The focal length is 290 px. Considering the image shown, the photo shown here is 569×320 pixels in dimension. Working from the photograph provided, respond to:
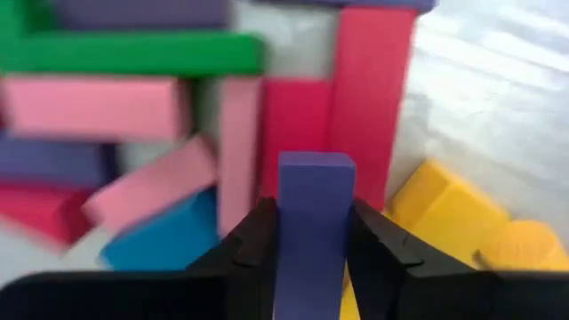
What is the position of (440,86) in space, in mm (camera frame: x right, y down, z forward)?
(71, -34, 130)

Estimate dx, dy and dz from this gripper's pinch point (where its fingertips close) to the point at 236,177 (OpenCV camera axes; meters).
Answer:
(-0.032, -0.011, 0.021)

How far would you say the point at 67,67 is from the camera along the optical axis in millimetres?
116

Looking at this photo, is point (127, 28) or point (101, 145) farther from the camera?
point (101, 145)

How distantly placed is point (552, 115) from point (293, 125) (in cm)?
11.7

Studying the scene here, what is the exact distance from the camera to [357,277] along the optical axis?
0.085m

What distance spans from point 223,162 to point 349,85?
0.064 metres

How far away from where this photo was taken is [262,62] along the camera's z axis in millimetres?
117

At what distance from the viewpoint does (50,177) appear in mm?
150

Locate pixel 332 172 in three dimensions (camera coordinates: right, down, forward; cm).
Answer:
(1.5, 0.3, 9.0)

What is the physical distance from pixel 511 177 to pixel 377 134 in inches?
2.96

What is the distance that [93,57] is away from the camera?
114 mm

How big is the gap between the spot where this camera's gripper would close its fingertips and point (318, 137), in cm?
3.5

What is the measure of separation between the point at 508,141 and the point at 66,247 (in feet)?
0.735

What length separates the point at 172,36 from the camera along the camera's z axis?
0.108 metres

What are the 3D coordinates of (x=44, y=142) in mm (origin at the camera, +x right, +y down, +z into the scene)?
(-122, -9, 145)

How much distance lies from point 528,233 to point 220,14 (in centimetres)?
16.8

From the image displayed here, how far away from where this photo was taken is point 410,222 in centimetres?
12.4

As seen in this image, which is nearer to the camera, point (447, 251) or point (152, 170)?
point (447, 251)

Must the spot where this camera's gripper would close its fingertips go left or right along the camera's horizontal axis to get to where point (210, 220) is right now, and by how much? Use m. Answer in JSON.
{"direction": "left", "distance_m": 0.046}

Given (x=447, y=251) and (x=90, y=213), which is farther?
(x=90, y=213)

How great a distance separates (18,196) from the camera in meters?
0.145

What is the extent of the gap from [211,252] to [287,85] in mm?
81

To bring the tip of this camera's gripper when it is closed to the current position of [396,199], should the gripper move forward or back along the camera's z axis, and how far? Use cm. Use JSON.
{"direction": "forward", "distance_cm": 3.5}

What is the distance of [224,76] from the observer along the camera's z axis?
11.6cm
